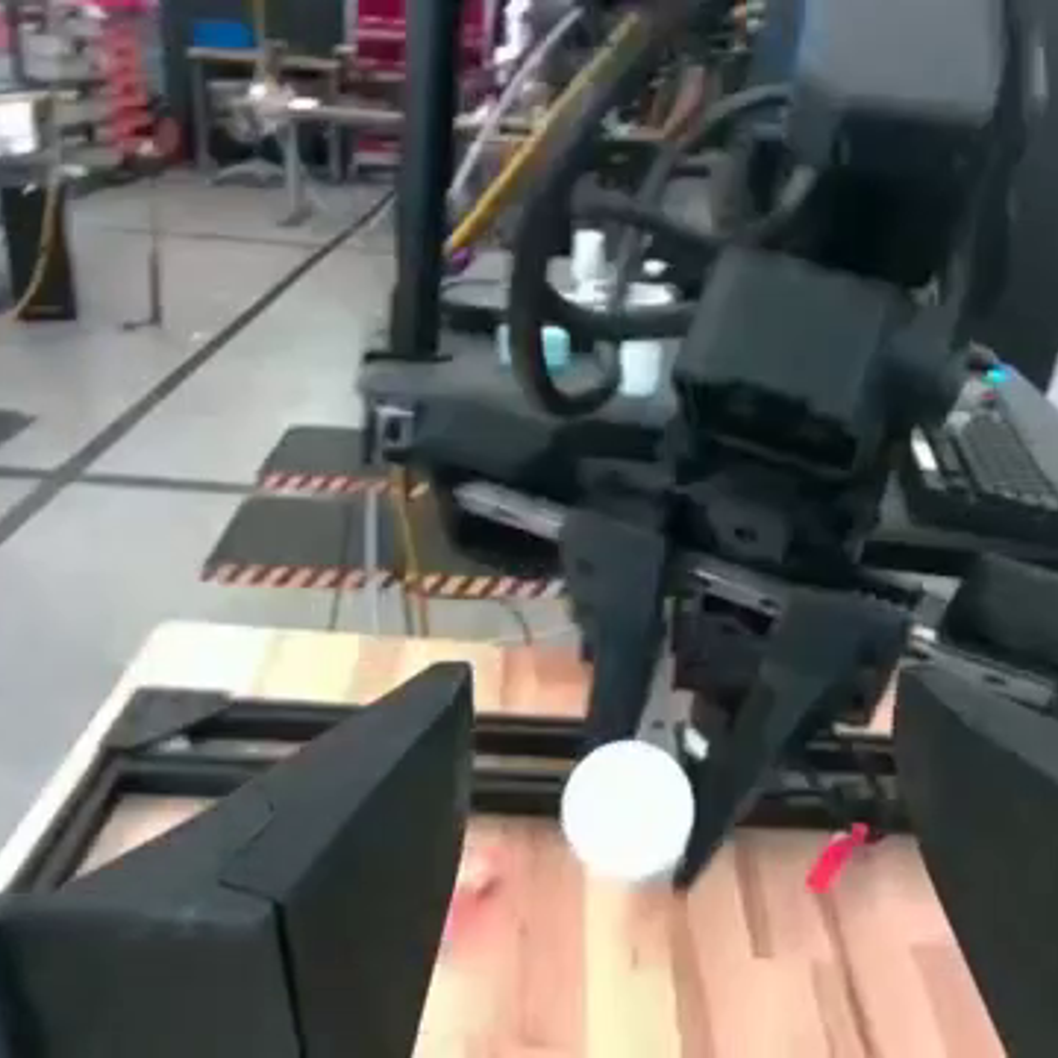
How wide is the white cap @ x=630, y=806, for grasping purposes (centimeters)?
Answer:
2.8 centimeters
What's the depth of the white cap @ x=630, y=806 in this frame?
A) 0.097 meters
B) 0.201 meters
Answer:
B) 0.201 meters
